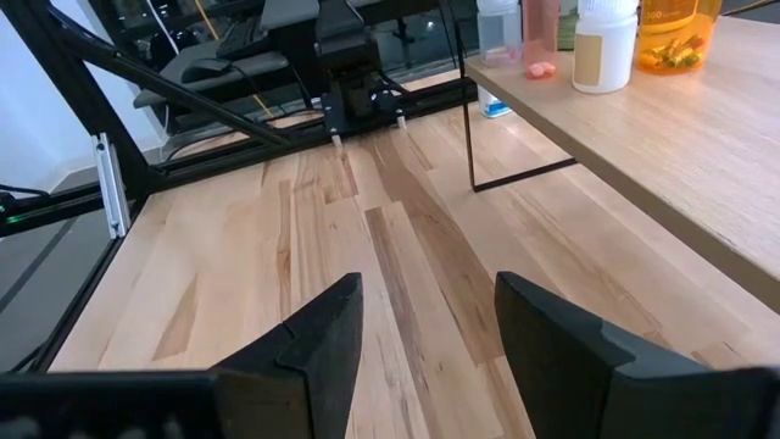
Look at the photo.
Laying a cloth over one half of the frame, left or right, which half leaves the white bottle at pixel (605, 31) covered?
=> right
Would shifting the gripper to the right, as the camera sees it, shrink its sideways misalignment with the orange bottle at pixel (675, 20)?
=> yes
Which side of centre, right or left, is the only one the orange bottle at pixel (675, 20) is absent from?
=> left
